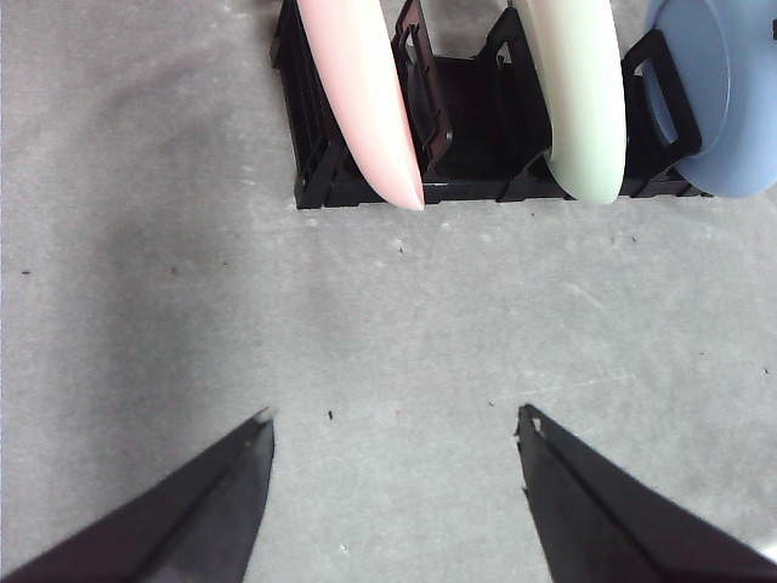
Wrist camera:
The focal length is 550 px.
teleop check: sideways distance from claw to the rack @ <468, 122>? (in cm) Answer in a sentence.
The horizontal offset in the image from the tool tip to the rack @ <468, 122> is 5.2 centimeters to the right.
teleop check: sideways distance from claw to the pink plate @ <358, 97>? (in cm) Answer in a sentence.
The horizontal offset in the image from the tool tip to the pink plate @ <358, 97> is 1.9 centimeters to the left.
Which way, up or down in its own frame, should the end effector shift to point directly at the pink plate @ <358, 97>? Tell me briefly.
Shift up.
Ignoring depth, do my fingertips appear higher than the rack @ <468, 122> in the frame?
No.
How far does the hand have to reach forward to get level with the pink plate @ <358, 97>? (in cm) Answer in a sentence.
The approach-axis offset between the TCP and the pink plate @ <358, 97> is 16.5 centimeters.
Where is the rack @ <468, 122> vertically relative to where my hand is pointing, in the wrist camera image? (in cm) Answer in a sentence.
According to the wrist camera, the rack @ <468, 122> sits relative to the claw's center line at 4.6 centimeters up.
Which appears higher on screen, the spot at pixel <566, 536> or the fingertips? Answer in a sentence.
In the photo, the fingertips appear higher than the spot at pixel <566, 536>.
